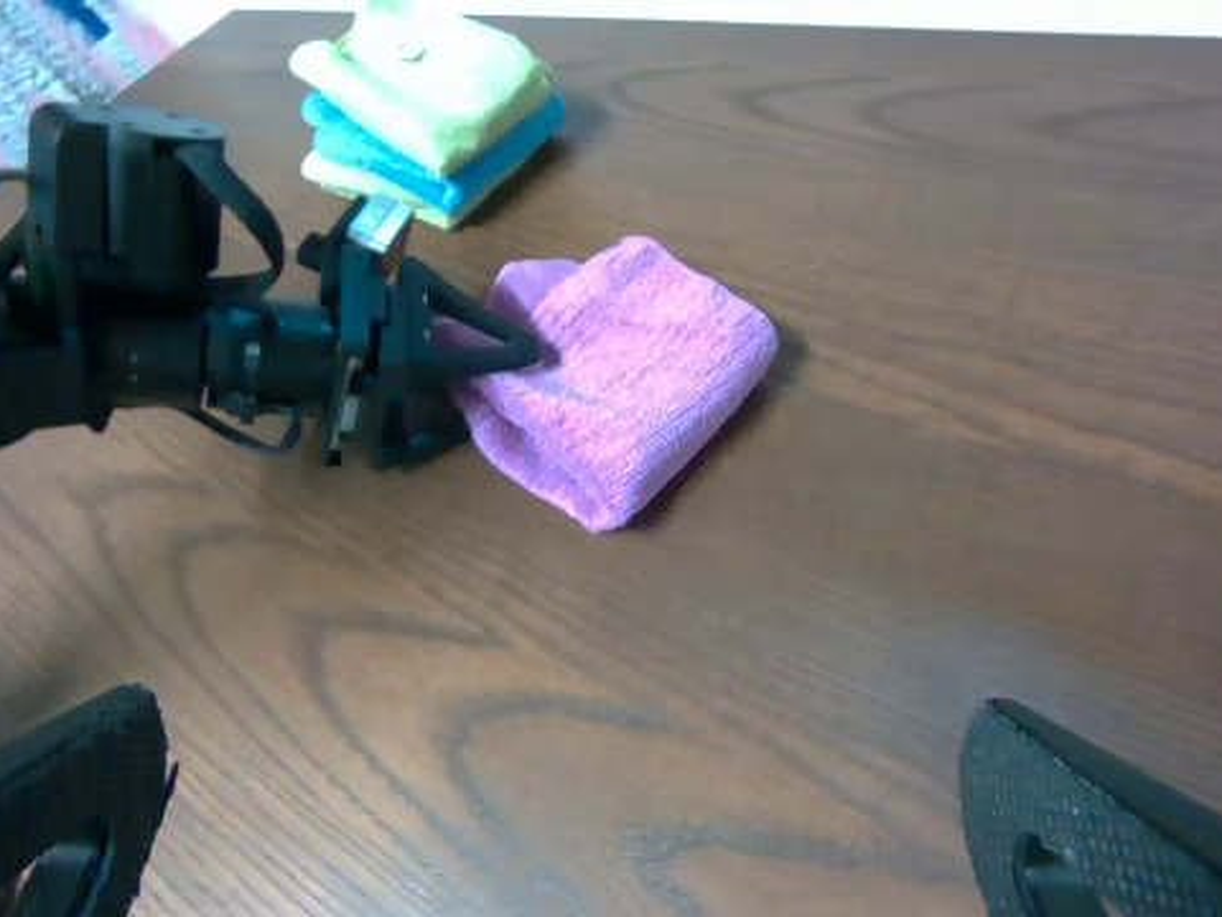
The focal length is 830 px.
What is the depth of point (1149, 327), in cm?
38.7
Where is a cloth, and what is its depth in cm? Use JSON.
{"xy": [591, 424], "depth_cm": 38.9}
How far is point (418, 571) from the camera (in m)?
0.41
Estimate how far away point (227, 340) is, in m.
0.36
